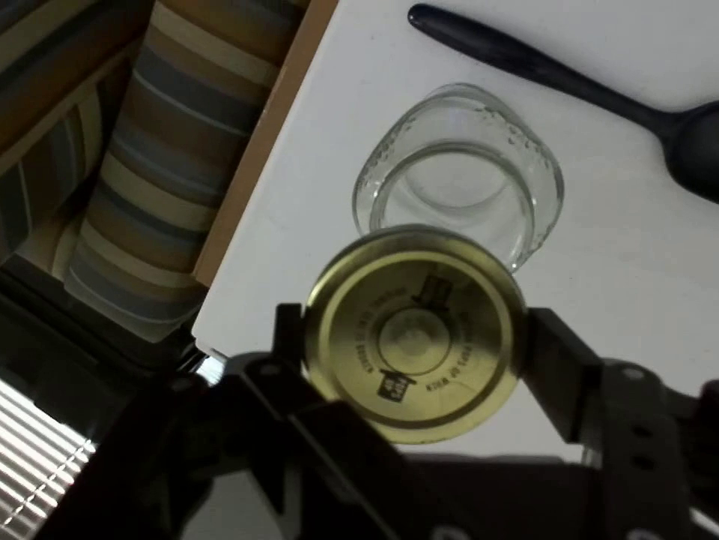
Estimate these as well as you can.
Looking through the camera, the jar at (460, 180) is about 0.200m away.
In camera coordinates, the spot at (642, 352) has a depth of 0.390m.
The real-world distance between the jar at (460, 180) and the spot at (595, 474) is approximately 0.124m.
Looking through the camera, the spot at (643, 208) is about 0.357m away.
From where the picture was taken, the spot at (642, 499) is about 0.080m away.
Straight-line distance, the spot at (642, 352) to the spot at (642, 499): 0.346m.
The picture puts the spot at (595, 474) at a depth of 0.096m.
